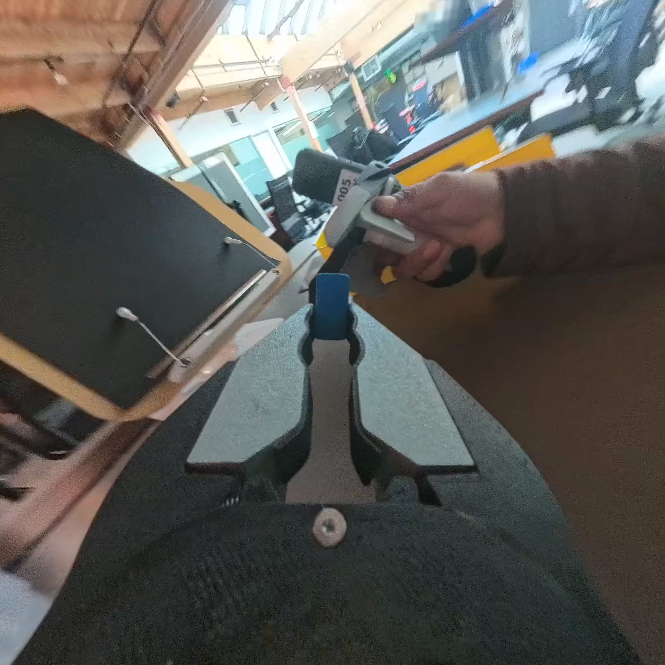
I want to know how far the point at [494, 77] is from the camera.

2.54 metres.

Can you tell how far the point at [60, 86] is from the camera?

3.86 metres.

Depth comparison between the point at [643, 74] and the point at [191, 207]: which is farther?

The point at [643, 74].

Please give distance of the point at [380, 20] from the point at [4, 0].

5.12 metres.

Let me know the depth of the point at [62, 97].

3.89 metres.

How far is the point at [4, 0] from where the picture was taken?

2.69 metres.

How much distance separates the camera from the point at [380, 20]?

4.91 metres.

